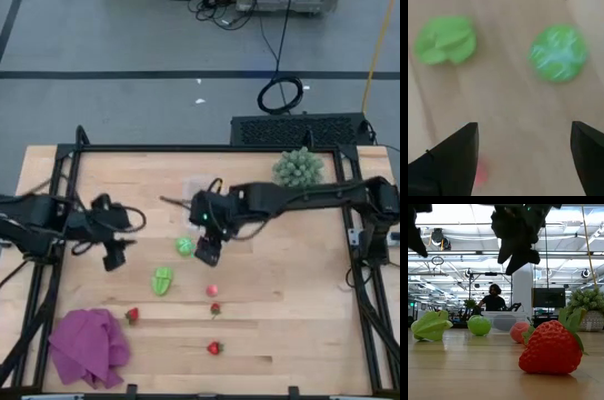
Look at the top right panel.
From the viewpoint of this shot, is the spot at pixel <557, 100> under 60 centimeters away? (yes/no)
Yes
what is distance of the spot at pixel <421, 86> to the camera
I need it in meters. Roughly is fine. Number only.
0.28
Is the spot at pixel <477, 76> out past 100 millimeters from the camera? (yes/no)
Yes
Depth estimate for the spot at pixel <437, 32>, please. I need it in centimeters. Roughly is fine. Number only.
23
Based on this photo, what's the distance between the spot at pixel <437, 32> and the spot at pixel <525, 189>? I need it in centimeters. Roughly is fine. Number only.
18
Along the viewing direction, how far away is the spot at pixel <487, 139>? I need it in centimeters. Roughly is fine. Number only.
26
